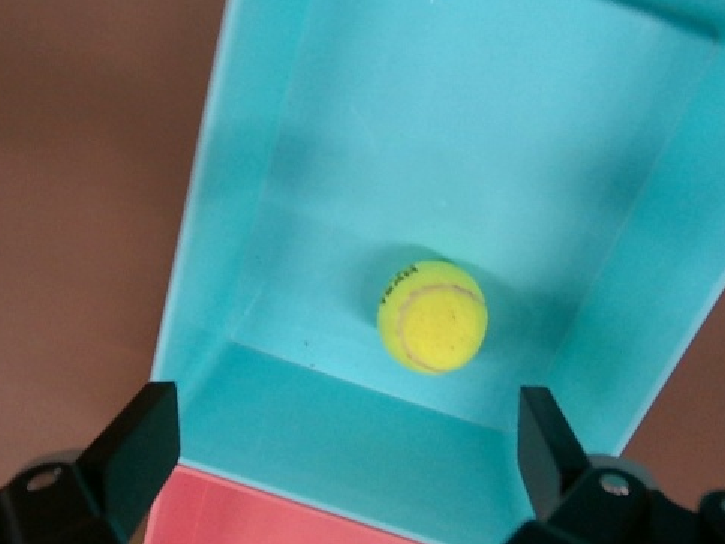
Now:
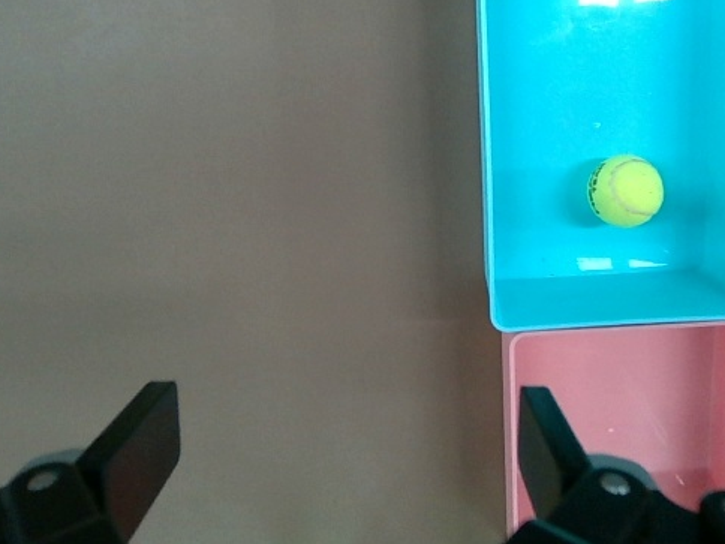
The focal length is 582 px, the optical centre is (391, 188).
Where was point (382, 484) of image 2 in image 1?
hidden
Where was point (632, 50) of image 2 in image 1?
[540, 114]
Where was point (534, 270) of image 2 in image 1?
[288, 351]
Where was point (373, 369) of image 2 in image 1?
[42, 384]
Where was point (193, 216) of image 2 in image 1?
out of view
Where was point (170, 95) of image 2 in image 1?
out of view
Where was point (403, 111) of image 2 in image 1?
[157, 66]
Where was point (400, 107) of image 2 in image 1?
[154, 57]
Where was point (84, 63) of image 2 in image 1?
out of view
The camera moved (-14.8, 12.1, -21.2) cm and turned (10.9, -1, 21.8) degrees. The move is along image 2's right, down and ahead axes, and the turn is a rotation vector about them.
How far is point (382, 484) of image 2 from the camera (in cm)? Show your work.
Match in image 1: hidden, so can't triangulate
Depth ≈ 62.4 cm
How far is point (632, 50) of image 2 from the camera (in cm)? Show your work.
Match in image 1: (540, 114)
Lens distortion: small
Without the rotation = (540, 114) rotated by (-10.9, 1, -21.8) degrees = (531, 171)
Parallax in y = 171 - 50 = 121 px
Pixels from centre = 171 - 188 = -17 px
Depth = (focal length × move down - pixels from centre × move ahead) / parallax = (582 × 12.1 - (-17) × (-21.2)) / 121 = (7042.2 - 360.4) / 121 = 6681.8 / 121 = 55.2 cm
